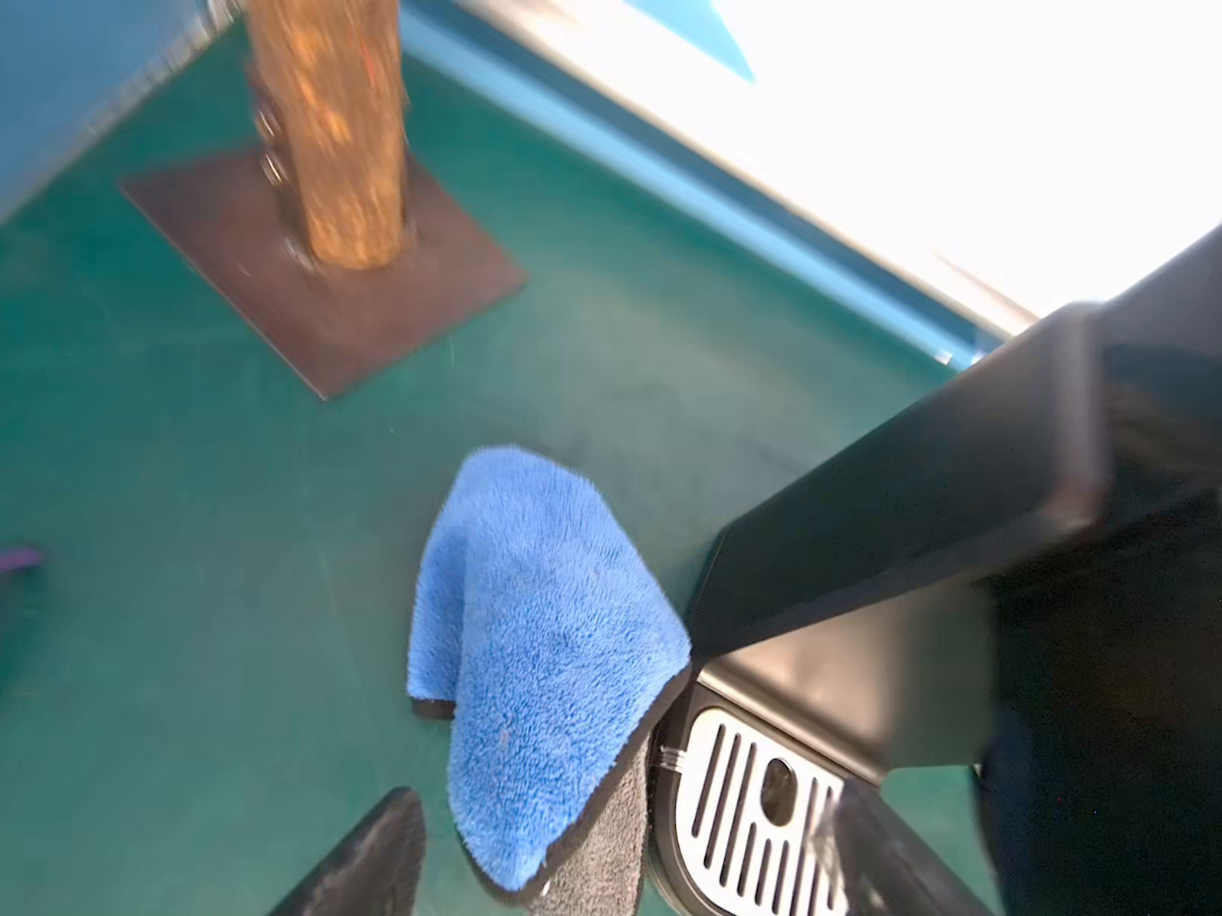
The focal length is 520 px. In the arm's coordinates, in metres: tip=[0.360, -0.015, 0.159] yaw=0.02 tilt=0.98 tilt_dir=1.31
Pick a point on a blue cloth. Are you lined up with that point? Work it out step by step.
Blue cloth: pixel (538, 638)
Where the gripper would land if it went straight down: (548, 755)
Gap right in the image: about -0.004 m
Gap up in the image: about 0.031 m
Image right, in the arm's axes = (cos(yaw), sin(yaw)) = (cos(0.02), sin(0.02)) = (1.000, 0.020)
Image up, in the arm's axes = (-sin(yaw), cos(yaw)) = (-0.020, 1.000)
Move = gap right * image right + gap up * image up = -0.004 * (1.000, 0.020) + 0.031 * (-0.020, 1.000) = (-0.005, 0.031) m
Goal = tip + move = (0.360, -0.015) + (-0.005, 0.031) = (0.355, 0.016) m
Length of the move = sqrt((-0.005)^2 + 0.031^2) = 0.031 m
Lined up (within 0.02 m)? 0.031 >= 0.02, so no
